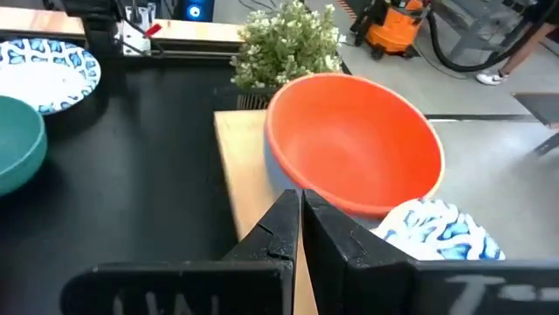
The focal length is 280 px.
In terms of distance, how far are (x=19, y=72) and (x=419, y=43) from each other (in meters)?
3.37

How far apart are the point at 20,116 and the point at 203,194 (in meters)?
0.28

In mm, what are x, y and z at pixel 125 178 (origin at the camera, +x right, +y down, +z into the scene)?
(-234, 27, 440)

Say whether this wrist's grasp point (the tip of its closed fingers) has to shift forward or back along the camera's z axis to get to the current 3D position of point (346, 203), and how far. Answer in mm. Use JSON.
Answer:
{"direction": "forward", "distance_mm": 86}

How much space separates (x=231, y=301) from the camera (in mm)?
37

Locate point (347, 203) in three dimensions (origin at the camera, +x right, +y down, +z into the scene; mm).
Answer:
(48, 29, 195)

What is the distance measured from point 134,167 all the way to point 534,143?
2958mm

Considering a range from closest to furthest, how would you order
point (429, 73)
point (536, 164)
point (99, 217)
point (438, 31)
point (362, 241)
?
point (362, 241) < point (99, 217) < point (536, 164) < point (429, 73) < point (438, 31)

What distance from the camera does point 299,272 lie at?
0.24 m

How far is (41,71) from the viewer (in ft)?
1.72

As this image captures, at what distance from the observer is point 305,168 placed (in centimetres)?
27.3

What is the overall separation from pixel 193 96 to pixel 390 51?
2575mm

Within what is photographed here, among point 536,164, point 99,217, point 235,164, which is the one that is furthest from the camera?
point 536,164

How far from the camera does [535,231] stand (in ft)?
5.55

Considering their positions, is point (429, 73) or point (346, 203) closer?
point (346, 203)

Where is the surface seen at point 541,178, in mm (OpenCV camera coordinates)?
(1895, 127, 2028)

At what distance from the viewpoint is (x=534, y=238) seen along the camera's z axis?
1.65 m

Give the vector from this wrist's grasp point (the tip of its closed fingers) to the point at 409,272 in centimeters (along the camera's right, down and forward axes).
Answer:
(0.8, -0.3, -7.0)

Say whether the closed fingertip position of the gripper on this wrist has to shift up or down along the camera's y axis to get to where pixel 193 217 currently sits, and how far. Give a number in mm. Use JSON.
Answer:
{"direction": "down", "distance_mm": 66}

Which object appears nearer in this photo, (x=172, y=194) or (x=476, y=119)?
(x=172, y=194)

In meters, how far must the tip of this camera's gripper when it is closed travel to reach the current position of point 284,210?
0.03

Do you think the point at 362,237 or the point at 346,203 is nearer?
the point at 362,237

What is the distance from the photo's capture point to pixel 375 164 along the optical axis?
11.25 inches

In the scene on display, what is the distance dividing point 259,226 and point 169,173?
16.58 inches

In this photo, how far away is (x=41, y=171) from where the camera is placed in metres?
0.42

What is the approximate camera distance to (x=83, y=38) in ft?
2.03

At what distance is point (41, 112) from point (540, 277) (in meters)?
0.58
